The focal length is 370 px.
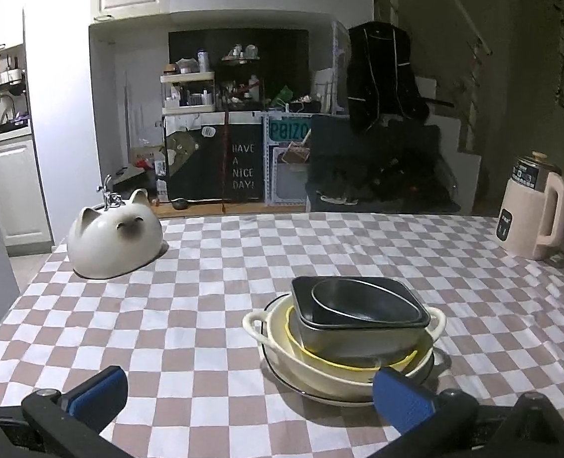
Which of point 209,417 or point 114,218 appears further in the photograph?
point 114,218

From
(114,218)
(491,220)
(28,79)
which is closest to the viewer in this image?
(114,218)

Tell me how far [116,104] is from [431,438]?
2734 millimetres

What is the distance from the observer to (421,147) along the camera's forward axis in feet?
7.581

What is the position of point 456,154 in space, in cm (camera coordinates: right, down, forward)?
(124.4, -56.5, 243.3)

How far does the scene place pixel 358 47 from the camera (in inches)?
80.41

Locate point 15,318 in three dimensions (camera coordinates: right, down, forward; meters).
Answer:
(-0.412, 0.126, 0.457)

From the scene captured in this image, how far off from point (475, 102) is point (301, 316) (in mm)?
2631

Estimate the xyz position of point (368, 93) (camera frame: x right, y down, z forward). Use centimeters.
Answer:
(53.3, -83.3, 212.7)

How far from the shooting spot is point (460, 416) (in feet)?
0.249

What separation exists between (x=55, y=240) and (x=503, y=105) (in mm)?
3463

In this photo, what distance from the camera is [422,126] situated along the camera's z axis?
228.2 centimetres

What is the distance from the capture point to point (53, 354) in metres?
0.399

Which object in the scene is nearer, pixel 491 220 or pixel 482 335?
pixel 482 335

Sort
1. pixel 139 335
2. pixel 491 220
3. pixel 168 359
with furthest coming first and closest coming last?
pixel 491 220, pixel 139 335, pixel 168 359

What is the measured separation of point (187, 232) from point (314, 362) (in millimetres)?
493

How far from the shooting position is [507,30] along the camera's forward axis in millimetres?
2183

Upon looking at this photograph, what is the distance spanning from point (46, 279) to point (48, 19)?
202.6 cm

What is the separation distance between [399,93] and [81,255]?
213.9 centimetres

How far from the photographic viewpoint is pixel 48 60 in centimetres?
178.3

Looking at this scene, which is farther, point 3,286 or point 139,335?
point 3,286

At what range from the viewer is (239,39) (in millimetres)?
2266

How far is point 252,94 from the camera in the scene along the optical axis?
230.8 cm
